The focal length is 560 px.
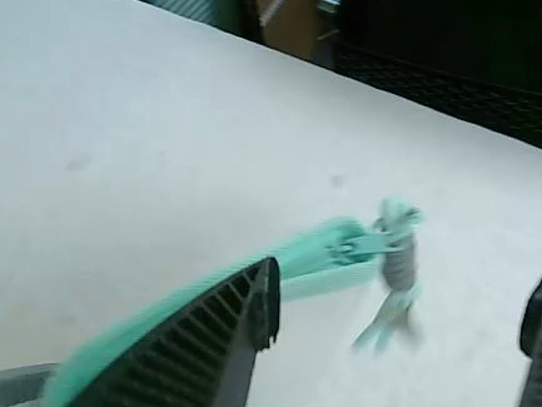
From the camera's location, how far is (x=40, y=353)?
40.0 centimetres

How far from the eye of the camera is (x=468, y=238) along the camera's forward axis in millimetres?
435

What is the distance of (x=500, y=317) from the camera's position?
1.316 ft

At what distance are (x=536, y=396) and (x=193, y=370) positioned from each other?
2.18 inches

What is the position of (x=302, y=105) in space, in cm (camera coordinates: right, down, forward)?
(2.8, -8.9, 51.0)

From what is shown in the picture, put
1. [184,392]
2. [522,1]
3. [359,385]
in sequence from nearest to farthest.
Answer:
[184,392] < [359,385] < [522,1]

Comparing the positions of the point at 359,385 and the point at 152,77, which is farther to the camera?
the point at 152,77

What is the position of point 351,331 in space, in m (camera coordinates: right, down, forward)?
(0.057, 0.090, 0.400)

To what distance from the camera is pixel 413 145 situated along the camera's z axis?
484 mm

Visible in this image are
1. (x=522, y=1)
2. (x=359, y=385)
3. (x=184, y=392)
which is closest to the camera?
(x=184, y=392)

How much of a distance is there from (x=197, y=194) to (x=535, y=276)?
0.272 meters

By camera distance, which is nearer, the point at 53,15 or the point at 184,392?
the point at 184,392

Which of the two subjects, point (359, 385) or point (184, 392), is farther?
point (359, 385)

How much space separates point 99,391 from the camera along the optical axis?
90 mm

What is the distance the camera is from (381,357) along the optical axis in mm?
389

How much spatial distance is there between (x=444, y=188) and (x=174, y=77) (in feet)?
0.873

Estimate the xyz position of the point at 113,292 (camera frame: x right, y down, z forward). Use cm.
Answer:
(-11.3, 6.4, 42.1)

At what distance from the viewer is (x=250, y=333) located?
0.392 ft

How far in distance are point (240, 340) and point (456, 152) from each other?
409 mm

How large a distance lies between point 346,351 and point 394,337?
3.6 centimetres

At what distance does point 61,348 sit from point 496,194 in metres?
0.348

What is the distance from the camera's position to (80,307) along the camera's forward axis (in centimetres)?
41.6

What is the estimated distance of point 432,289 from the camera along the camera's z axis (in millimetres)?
414
